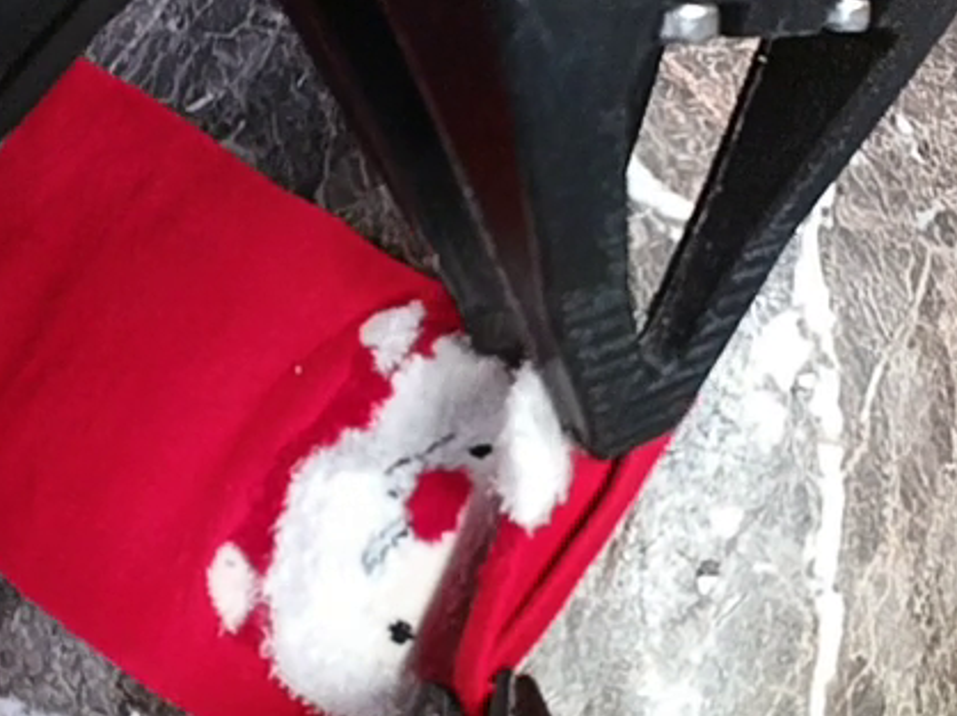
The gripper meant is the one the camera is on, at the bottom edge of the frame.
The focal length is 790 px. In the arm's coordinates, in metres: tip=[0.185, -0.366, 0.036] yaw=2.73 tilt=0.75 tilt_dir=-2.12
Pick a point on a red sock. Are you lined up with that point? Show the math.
Red sock: at (90, 360)
Where the gripper would land if lowered straight down: (453, 673)
Gap right in the picture ≈ -0.058 m
Gap up in the picture ≈ 0.048 m
Picture right, in the arm's axes = (cos(yaw), sin(yaw)) = (cos(2.73), sin(2.73)) = (-0.916, 0.400)
Picture up, in the arm's axes = (-sin(yaw), cos(yaw)) = (-0.400, -0.916)
Move = gap right · picture right + gap up · picture up = -0.058 · (-0.916, 0.400) + 0.048 · (-0.400, -0.916) = (0.034, -0.067) m
Goal = tip + move = (0.185, -0.366) + (0.034, -0.067) = (0.219, -0.433) m
Length of the move = √(0.034² + (-0.067)²) = 0.075 m
Lined up (within 0.02 m)? 0.075 ≥ 0.02, so no
